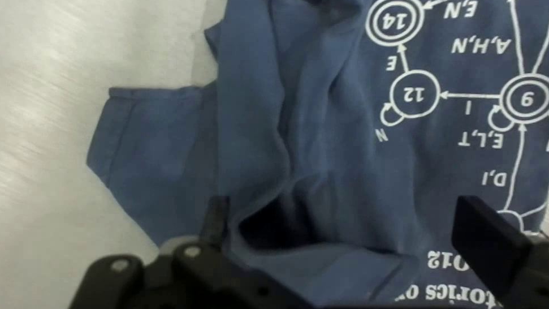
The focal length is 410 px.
Operator: Nearer to camera: the surface at (22, 125), or the shirt at (247, 76)?
Robot: The shirt at (247, 76).
Operator: Say how far the surface at (3, 194) is from the surface at (381, 69).
Robot: 24.1 cm.
Operator: Is distance camera to the surface at (45, 181) smaller than 10 cm?
Robot: No.
